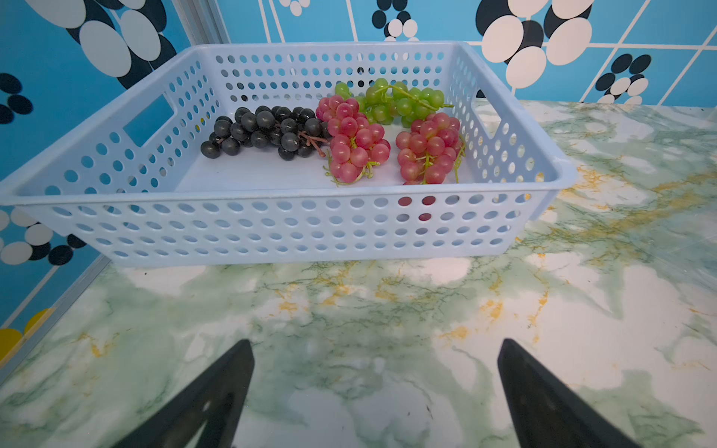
1. How far to go forward till I'm level with the basket at (175,207)?
[a] 13.2cm
[b] 2.1cm
[c] 3.9cm
[d] 7.2cm
[d] 7.2cm
2. In the end effector frame, what up/down move lines me up with the basket at (175,207)?
[a] 2.2cm down
[b] 2.2cm up
[b] 2.2cm up
3. The basket at (175,207) sits on which side of the fingers, left or right?
[a] right
[b] left
[b] left
